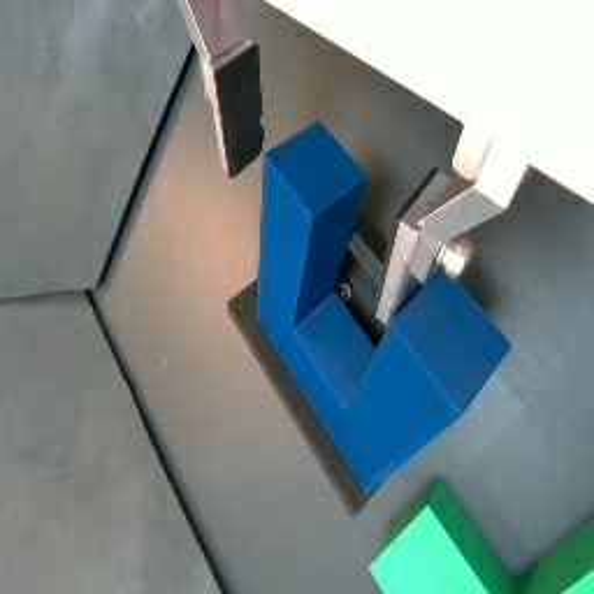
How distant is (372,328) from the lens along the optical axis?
21.4 centimetres

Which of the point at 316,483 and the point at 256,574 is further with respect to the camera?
the point at 256,574

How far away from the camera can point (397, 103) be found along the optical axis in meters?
0.208

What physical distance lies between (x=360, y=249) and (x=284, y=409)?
119 mm

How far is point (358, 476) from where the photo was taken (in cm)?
19.3

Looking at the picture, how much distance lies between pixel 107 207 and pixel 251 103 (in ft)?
0.753

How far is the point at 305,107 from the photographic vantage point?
0.240 metres

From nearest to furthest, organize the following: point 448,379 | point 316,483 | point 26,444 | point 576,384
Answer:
point 448,379 < point 576,384 < point 316,483 < point 26,444

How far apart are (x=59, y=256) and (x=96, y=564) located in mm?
209

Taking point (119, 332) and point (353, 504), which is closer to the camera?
point (353, 504)

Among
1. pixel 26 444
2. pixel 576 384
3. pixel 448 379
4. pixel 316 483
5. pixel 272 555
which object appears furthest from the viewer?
pixel 26 444

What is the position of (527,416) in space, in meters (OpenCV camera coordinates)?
(0.119, 0.045, 0.179)

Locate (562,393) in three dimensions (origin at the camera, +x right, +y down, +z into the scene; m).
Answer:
(0.130, 0.035, 0.172)

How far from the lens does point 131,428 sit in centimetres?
32.3

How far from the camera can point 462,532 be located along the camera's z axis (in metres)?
0.181

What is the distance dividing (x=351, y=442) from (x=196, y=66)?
24.5 cm

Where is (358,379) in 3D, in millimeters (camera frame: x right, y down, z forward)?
(34, 31, 180)

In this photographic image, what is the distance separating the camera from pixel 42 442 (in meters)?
0.315

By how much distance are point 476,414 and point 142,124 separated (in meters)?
0.293

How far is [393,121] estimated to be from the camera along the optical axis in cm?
21.0

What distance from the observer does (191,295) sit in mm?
299

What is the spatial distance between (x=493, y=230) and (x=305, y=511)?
0.582 ft
